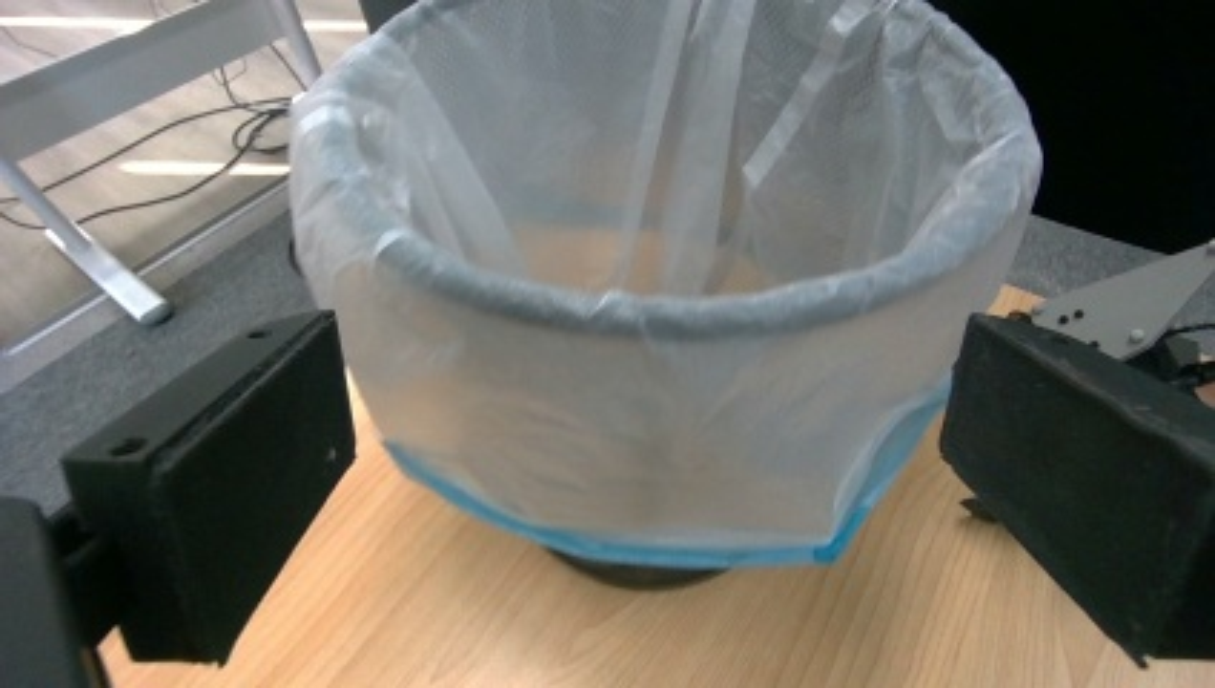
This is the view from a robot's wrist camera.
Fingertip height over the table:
11 inches
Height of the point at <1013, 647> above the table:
0 inches
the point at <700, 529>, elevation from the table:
6 inches
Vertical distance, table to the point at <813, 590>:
0 inches
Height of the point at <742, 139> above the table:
8 inches
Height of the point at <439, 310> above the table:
10 inches
